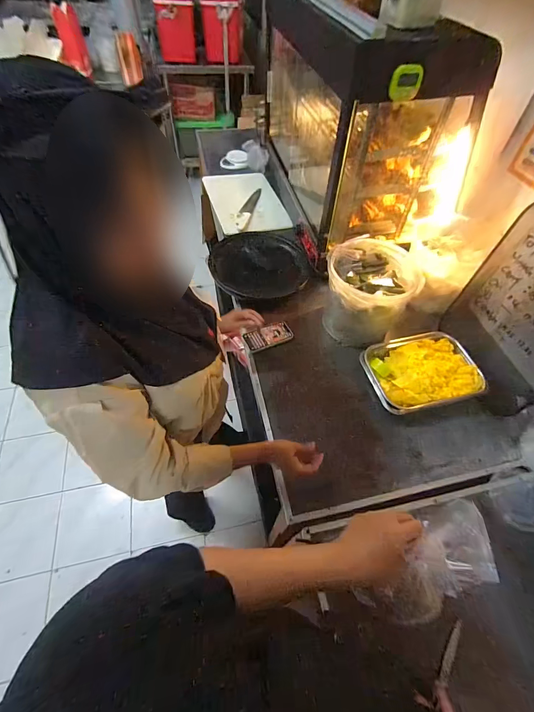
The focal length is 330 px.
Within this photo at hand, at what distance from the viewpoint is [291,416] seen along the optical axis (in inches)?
33.59

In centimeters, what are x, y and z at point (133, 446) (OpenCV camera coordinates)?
(-22.1, 15.1, 54.6)

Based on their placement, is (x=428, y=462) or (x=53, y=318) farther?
(x=428, y=462)

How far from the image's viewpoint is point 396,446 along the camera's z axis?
842mm

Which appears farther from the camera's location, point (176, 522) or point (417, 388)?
point (176, 522)

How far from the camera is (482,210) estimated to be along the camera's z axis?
3.393 ft

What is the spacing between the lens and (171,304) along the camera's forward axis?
58.9 cm

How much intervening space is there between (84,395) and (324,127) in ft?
2.98

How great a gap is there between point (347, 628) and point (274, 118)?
1725mm

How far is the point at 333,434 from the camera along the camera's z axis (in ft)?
2.79

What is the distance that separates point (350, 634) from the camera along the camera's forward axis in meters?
0.57

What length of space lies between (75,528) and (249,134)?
6.154 ft

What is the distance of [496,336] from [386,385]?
0.45 meters

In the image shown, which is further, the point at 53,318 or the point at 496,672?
the point at 496,672

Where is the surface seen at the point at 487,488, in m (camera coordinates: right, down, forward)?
(0.519, 0.311, 0.775)

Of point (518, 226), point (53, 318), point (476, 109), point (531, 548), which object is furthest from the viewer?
point (518, 226)

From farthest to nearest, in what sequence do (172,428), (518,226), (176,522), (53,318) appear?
(176,522) → (518,226) → (172,428) → (53,318)

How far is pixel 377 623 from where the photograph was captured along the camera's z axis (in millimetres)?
576

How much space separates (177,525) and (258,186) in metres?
1.54

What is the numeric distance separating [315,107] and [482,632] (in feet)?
4.42

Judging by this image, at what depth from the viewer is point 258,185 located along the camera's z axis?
4.835 ft

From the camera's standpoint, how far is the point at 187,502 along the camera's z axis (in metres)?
1.41

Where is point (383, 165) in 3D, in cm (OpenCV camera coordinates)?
(33.2, -54.1, 92.7)
